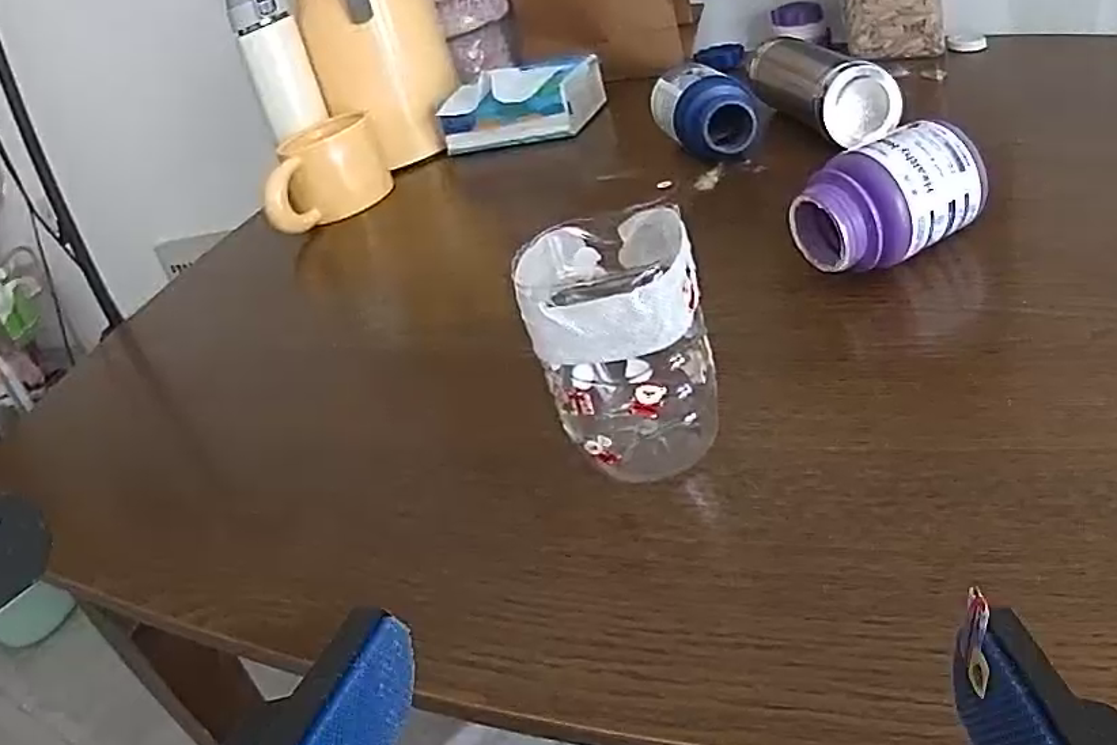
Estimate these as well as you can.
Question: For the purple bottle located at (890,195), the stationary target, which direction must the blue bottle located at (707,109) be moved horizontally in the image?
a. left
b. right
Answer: b.

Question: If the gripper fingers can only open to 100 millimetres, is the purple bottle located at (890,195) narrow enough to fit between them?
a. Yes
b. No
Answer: a.

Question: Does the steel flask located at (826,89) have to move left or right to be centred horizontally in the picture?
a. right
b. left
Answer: b.

